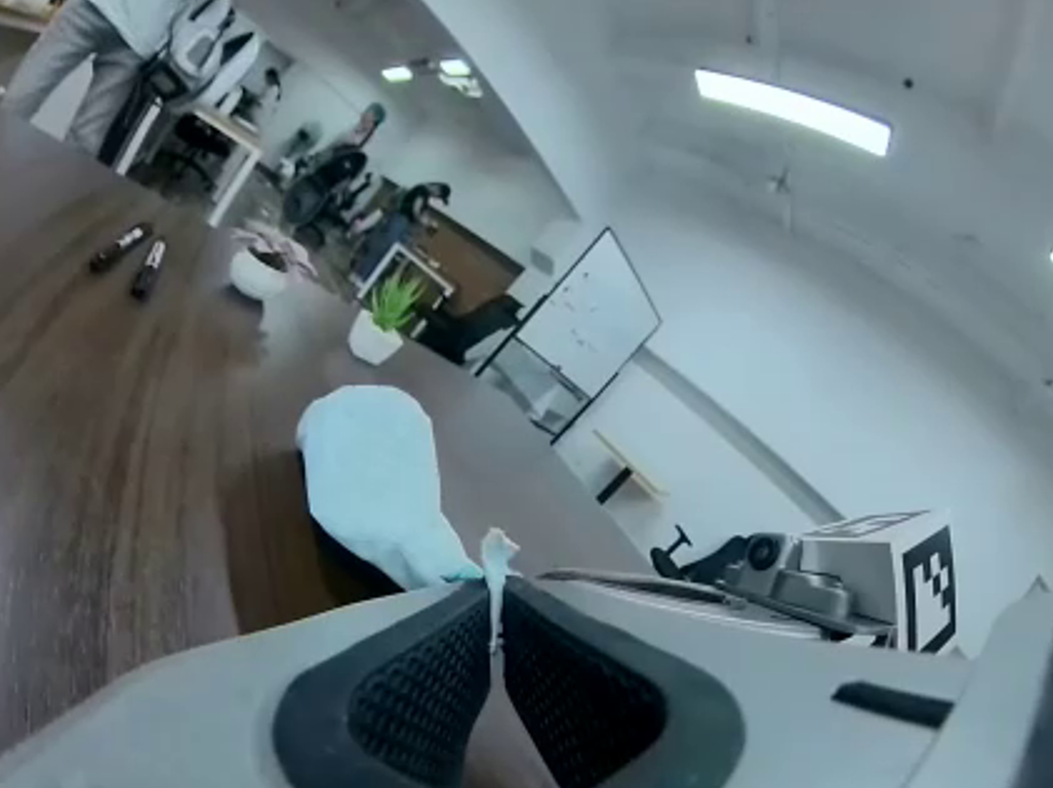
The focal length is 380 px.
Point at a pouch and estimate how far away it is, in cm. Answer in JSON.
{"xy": [376, 464], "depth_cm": 22.0}
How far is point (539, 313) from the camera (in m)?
2.243
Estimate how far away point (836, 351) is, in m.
2.169
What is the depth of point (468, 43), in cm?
202.9
